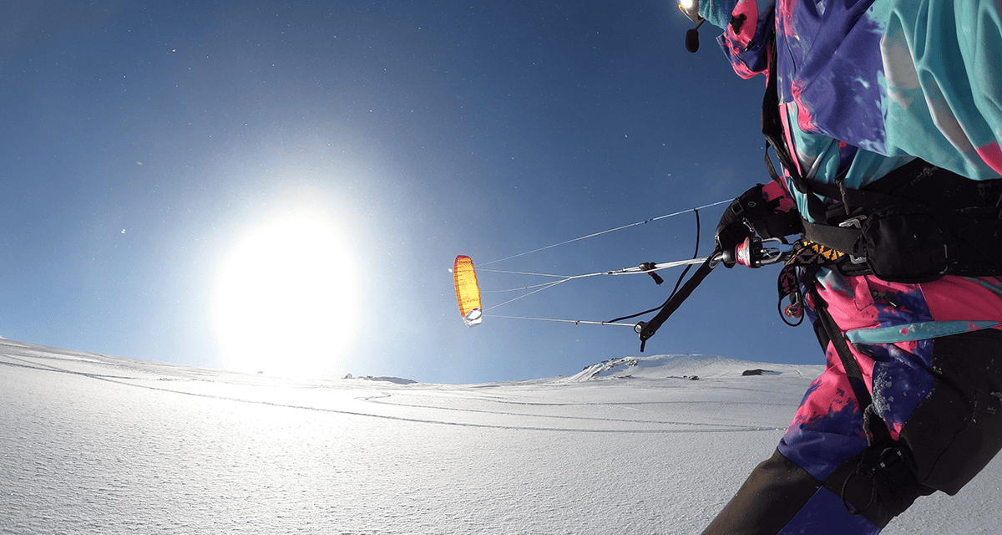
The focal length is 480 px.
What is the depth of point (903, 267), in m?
0.89
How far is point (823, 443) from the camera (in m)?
0.94
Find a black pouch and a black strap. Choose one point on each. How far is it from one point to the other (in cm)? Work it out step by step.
Black pouch: at (905, 244), depth ≈ 88.8 cm
Black strap: at (851, 368), depth ≈ 98.2 cm
Gap across the image ≈ 24.7 cm
Depth gap = 98.2 − 88.8 = 9.4 cm
Total distance = √(gap across the image² + depth gap²) = √(24.7² + 9.4²) = 26.4 cm
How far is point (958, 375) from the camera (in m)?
0.86
